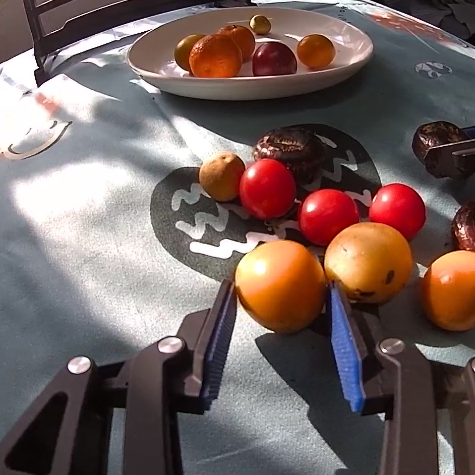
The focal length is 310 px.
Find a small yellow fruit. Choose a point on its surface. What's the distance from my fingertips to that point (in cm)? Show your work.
Where the fingertips would meet: at (279, 289), depth ≈ 13.1 cm
Small yellow fruit: at (219, 174), depth ≈ 16.6 cm
Forward = object depth - fingertip depth = 16.6 - 13.1 = 3.5 cm
Right of the fingertips ≈ -3.3 cm
Down from the fingertips ≈ -5.4 cm
Total distance = √(forward² + right² + down²) = √(3.5² + (-3.3)² + (-5.4)²) = 7.2 cm
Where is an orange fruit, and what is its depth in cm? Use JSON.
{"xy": [460, 288], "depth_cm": 10.9}
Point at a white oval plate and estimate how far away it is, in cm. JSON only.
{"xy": [149, 55], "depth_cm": 28.1}
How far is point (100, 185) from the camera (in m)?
0.182
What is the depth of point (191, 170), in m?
0.192
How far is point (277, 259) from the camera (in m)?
0.115
